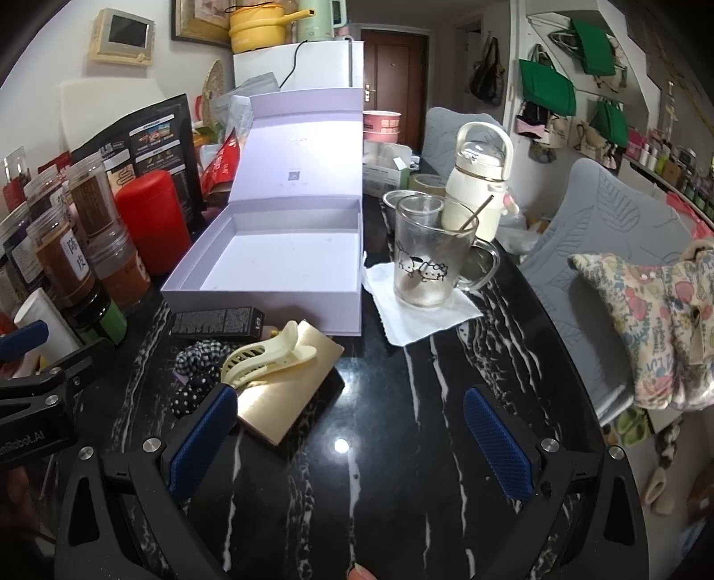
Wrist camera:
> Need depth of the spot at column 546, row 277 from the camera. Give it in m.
roughly 0.461 m
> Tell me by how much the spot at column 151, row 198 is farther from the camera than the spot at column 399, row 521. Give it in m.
roughly 0.133 m
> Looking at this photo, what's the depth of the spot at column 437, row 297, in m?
roughly 0.293 m
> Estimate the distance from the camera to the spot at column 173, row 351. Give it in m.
roughly 0.263 m
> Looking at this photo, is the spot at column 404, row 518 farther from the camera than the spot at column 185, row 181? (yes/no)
no
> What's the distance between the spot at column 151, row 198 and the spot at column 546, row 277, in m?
roughly 0.707 m
